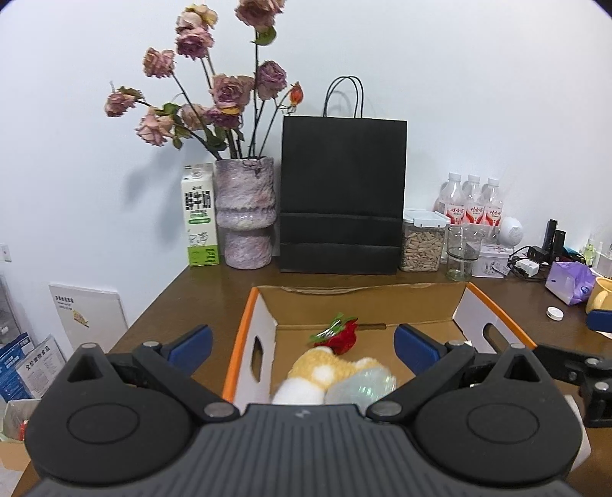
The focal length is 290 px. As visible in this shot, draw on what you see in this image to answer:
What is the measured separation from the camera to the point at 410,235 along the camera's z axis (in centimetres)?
57.8

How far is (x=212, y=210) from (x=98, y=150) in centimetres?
46.2

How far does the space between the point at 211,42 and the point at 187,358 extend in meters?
0.47

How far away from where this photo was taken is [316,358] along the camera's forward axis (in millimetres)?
265

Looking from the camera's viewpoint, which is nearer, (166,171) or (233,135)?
(233,135)

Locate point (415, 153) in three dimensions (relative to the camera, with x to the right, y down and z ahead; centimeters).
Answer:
(26.8, -24.6, 61.9)

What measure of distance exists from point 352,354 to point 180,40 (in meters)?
0.53

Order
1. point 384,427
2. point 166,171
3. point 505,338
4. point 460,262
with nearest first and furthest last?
point 384,427 → point 505,338 → point 460,262 → point 166,171

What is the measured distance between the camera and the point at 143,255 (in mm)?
748

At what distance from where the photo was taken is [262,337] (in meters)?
0.34

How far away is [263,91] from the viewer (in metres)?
0.44

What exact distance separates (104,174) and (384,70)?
0.81 meters

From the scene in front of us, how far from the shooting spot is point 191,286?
542 millimetres

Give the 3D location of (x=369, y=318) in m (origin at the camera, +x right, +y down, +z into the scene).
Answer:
(0.098, 0.093, 0.408)

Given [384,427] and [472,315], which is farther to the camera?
[472,315]

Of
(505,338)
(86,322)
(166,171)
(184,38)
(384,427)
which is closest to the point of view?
(384,427)

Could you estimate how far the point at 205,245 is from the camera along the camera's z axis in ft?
2.04

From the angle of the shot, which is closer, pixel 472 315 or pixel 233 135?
pixel 472 315

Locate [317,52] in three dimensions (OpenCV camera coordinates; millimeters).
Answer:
(32, -476, 546)

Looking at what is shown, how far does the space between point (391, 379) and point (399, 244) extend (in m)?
0.41

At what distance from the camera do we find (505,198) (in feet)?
2.08

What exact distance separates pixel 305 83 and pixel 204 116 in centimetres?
24.5

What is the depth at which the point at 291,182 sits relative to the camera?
555mm
